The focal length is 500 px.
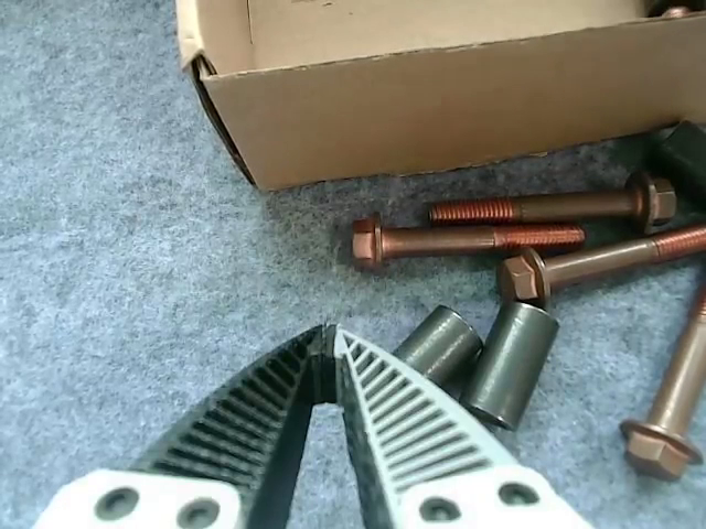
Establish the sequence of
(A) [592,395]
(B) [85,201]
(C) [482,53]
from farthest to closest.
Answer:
(B) [85,201]
(A) [592,395]
(C) [482,53]

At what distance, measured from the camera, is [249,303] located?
0.16 metres

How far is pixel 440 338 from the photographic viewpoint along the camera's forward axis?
0.14 metres

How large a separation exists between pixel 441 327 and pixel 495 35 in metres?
0.12

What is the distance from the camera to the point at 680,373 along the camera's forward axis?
0.14 metres

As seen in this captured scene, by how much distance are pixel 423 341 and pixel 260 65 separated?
0.408 feet

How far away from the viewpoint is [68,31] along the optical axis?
0.692 ft

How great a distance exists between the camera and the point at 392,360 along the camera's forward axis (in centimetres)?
11.0

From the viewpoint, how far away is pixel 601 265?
151mm

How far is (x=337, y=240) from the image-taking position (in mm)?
169

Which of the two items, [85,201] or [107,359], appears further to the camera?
[85,201]

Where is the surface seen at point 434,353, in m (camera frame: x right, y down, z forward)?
(0.023, 0.025, 0.140)

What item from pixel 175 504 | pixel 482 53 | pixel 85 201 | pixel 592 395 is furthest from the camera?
pixel 85 201

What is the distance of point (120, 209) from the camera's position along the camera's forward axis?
0.18 meters

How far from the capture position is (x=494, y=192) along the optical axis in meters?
0.17

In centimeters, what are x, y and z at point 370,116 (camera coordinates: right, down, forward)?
(0.5, -4.0, 13.4)

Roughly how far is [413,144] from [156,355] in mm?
105

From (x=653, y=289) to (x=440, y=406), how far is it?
0.10 m

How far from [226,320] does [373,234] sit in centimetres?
5.6

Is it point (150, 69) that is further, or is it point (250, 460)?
point (150, 69)

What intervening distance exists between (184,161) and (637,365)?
166mm

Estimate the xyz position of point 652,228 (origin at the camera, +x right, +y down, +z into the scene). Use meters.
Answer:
(0.093, -0.011, 0.155)

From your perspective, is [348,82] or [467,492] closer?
[467,492]
